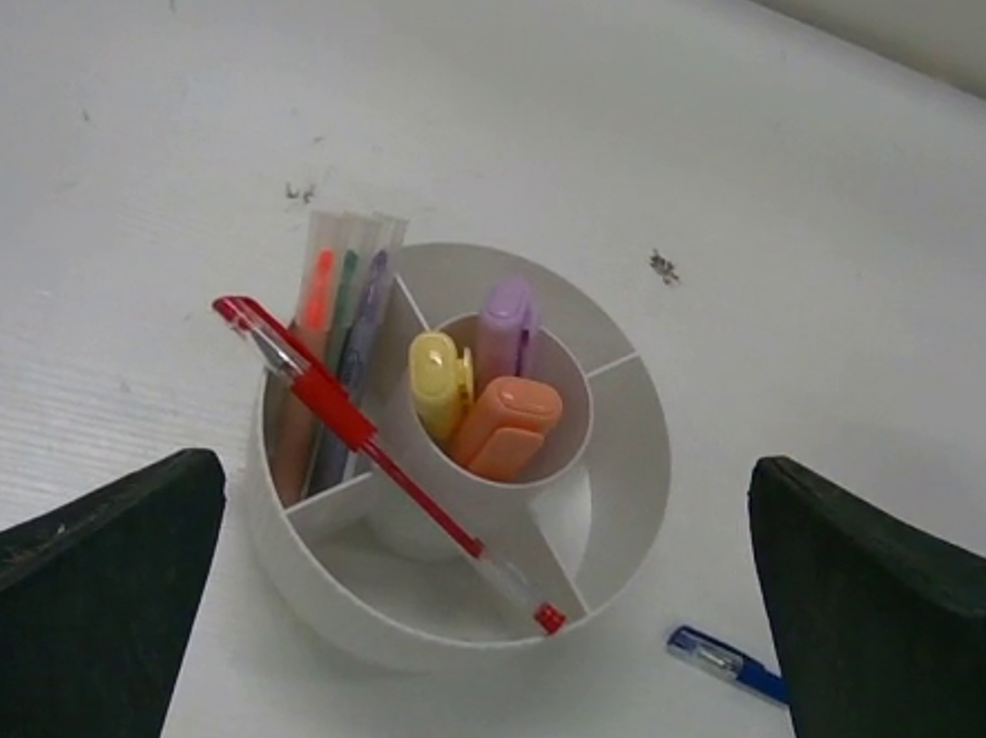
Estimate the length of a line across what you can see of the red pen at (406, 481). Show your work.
True size ≈ 14.7 cm
Edges: (230, 297), (552, 634)
Size in pixels = √((552 - 230)² + (634 - 297)²) = 466 px
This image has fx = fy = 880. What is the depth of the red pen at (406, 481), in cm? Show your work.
Distance = focal length × true size / size in pixels = 880 × 14.7 / 466 = 27.8 cm
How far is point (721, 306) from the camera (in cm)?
48.4
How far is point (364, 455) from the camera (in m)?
0.274
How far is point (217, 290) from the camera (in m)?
0.386
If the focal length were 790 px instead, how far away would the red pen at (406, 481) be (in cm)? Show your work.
Distance = focal length × true size / size in pixels = 790 × 14.7 / 466 = 24.9 cm
